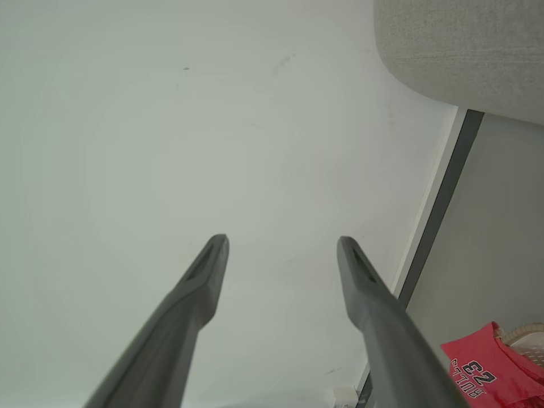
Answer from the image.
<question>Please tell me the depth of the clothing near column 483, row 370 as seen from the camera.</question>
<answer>approximately 35.1 cm</answer>
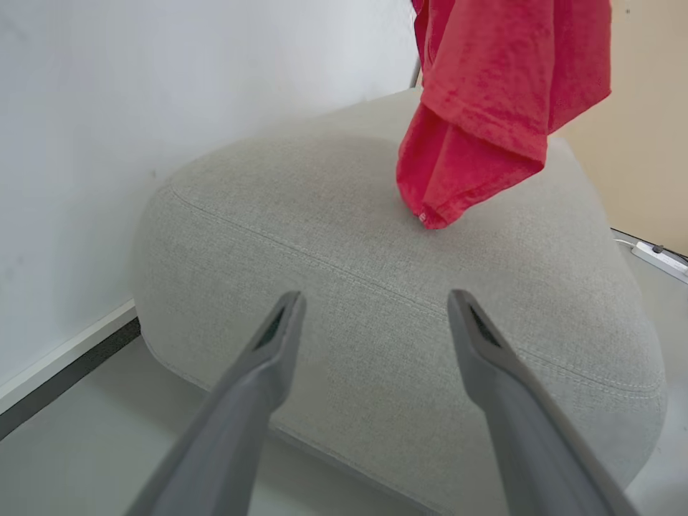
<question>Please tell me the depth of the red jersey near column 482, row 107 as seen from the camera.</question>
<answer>approximately 25.0 cm</answer>
